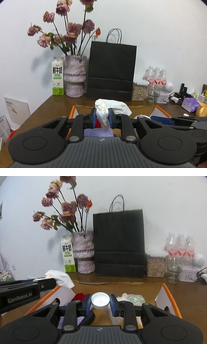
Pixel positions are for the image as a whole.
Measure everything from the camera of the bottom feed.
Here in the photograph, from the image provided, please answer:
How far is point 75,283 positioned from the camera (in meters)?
0.356

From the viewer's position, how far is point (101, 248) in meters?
0.539

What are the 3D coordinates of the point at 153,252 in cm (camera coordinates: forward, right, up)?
(47.1, 24.0, 4.2)

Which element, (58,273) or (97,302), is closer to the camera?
(97,302)

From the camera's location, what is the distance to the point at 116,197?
1.768 ft

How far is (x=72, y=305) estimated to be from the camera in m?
0.085

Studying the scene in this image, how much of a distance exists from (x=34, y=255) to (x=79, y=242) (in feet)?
2.129

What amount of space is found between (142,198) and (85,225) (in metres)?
0.372

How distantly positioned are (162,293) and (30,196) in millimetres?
1263

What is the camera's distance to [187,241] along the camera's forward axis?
17.73 inches

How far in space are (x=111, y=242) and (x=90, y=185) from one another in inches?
16.76

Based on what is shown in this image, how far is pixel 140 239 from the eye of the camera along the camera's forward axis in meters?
0.456

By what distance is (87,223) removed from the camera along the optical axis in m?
0.647

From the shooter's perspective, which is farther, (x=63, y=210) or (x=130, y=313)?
(x=63, y=210)

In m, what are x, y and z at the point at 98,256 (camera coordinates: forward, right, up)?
(0.551, -0.025, 0.019)

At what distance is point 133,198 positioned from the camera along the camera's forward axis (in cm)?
51.5

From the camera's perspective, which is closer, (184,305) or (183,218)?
(184,305)
